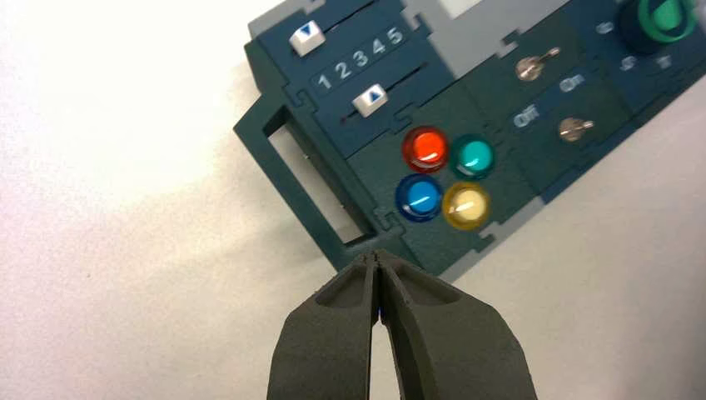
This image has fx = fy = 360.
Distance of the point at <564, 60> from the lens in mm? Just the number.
267

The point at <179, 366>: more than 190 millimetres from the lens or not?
yes

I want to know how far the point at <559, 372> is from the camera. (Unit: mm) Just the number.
341

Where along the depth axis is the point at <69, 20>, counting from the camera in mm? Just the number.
301

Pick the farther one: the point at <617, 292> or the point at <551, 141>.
point at <617, 292>

